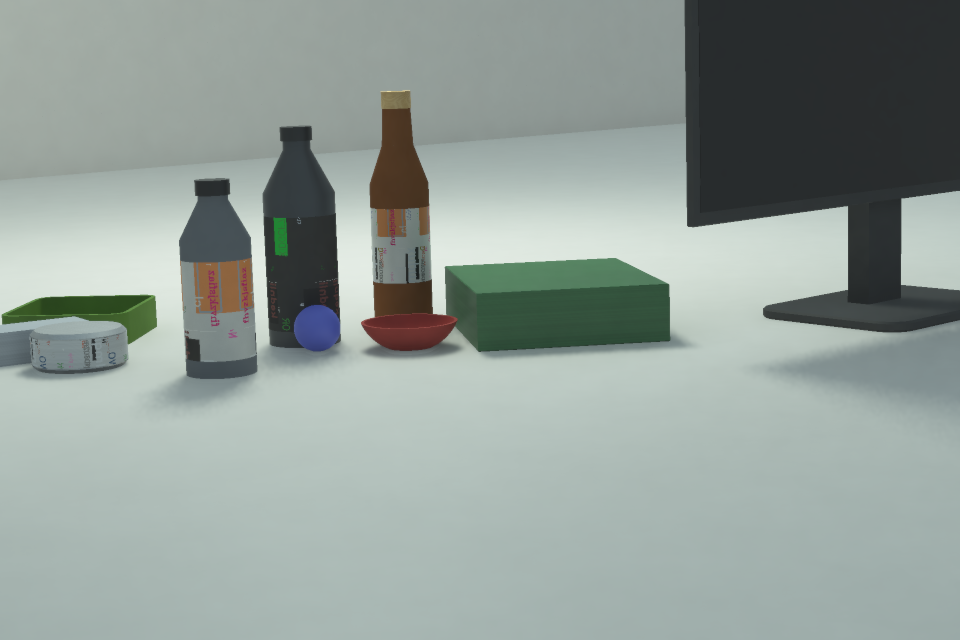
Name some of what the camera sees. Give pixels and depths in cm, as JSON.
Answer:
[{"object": "ball", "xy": [317, 328], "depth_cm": 158.4}]

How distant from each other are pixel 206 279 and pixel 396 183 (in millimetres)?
322

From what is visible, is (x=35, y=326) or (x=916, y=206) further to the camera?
(x=916, y=206)

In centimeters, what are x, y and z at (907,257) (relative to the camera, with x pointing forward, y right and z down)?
(215.8, 52.8, -7.7)

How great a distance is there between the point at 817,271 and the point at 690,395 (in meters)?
0.74

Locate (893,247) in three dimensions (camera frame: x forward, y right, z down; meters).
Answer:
(1.744, 0.413, -0.072)

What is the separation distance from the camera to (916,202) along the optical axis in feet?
9.38

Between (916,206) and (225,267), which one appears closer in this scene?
(225,267)

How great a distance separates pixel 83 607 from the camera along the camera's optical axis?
0.88 metres

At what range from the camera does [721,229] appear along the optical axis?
254.0 centimetres

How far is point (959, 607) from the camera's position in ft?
2.75

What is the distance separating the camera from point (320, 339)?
158.7 centimetres

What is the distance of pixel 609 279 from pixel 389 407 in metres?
0.36

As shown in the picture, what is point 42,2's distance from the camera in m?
4.08

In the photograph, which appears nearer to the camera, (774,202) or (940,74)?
(774,202)

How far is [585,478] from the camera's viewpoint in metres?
1.11

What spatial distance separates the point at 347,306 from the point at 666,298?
0.42 m

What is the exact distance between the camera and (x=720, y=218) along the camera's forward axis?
1544 millimetres
